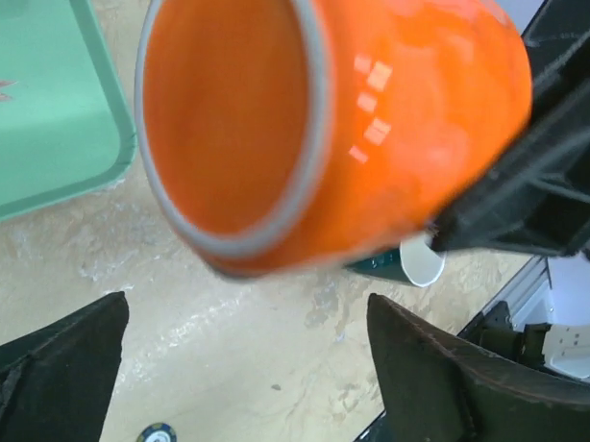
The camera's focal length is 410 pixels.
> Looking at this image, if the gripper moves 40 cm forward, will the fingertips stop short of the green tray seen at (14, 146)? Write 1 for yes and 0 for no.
0
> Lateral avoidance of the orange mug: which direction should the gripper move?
Left
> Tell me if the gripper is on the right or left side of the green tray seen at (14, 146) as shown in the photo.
Right
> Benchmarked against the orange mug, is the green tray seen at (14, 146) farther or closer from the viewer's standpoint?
Farther
